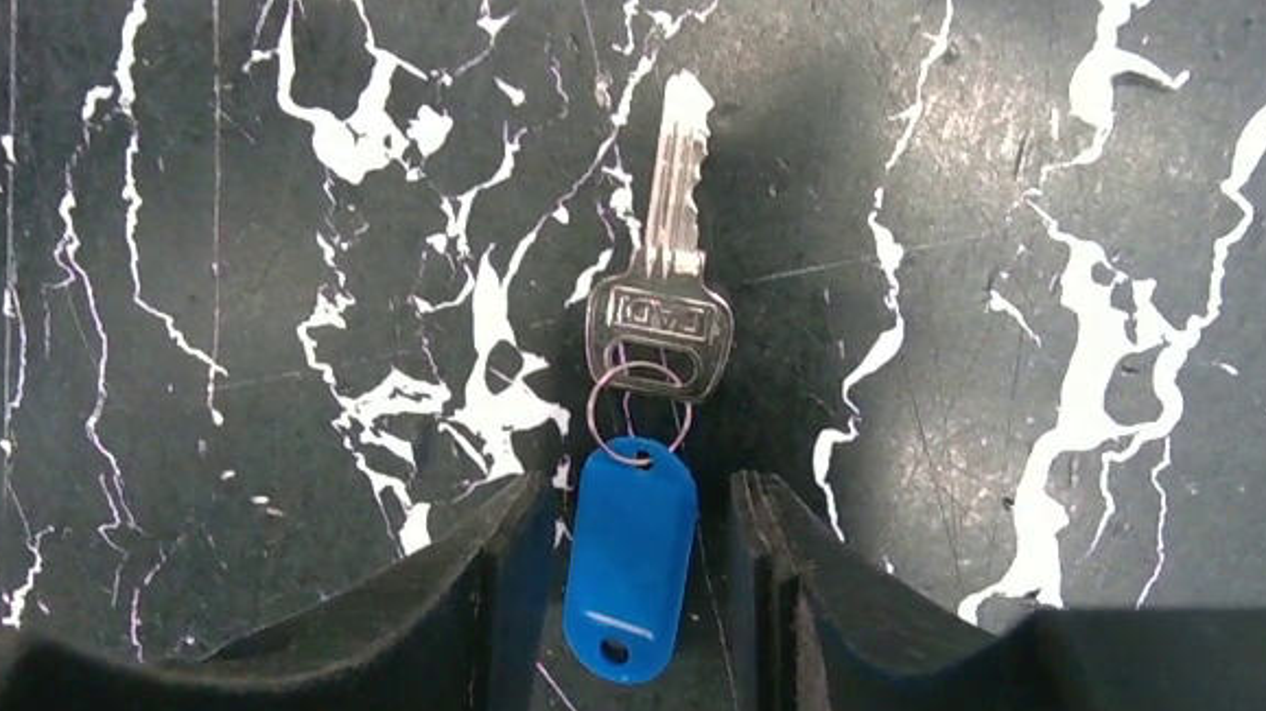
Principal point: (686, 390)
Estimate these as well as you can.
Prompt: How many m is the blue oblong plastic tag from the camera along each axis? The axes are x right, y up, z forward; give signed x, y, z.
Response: (-0.008, -0.021, 0.150)

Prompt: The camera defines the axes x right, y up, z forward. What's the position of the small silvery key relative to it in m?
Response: (-0.005, 0.014, 0.145)

